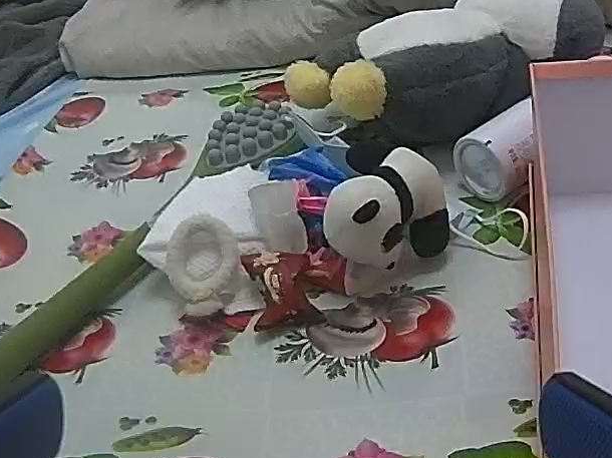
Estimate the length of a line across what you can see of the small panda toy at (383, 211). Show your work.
Physical size ≈ 6.6 cm
Edges: (373, 169), (397, 262)
Size in pixels = √((397 - 373)² + (262 - 169)²) = 96 px
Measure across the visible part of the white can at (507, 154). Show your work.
Physical size ≈ 7.1 cm
Edges: (463, 182), (534, 137)
Size in pixels = √((534 - 463)² + (182 - 137)²) = 84 px
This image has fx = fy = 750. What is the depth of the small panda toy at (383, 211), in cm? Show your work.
Distance from the camera = focal length · physical size / size in pixels = 750 · 6.6 / 96 = 51.6 cm
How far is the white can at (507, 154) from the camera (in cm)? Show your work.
Distance from the camera = focal length · physical size / size in pixels = 750 · 7.1 / 84 = 63.4 cm
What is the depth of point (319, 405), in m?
0.462
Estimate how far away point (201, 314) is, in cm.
53.2
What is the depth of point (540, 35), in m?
0.660
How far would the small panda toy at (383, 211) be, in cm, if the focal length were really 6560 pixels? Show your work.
Distance from the camera = focal length · physical size / size in pixels = 6560 · 6.6 / 96 = 451.0 cm
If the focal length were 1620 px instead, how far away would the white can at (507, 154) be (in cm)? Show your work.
Distance from the camera = focal length · physical size / size in pixels = 1620 · 7.1 / 84 = 136.9 cm
